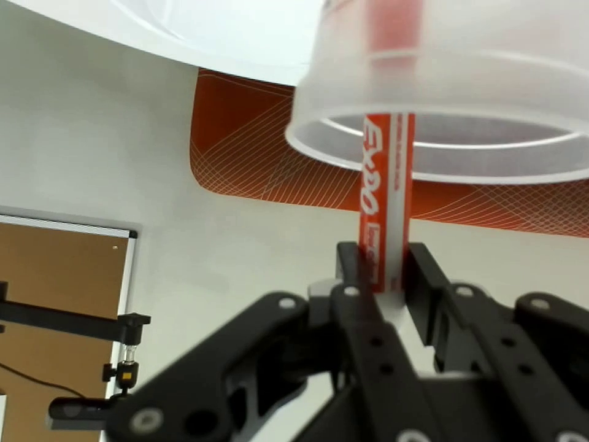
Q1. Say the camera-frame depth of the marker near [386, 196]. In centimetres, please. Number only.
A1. 15.2

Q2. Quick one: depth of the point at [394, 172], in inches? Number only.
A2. 6.0

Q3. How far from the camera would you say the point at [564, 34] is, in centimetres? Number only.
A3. 9.3

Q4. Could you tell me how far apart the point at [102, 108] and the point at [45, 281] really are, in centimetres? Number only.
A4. 49.5

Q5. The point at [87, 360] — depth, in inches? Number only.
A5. 47.8

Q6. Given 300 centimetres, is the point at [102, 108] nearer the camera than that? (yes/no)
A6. yes

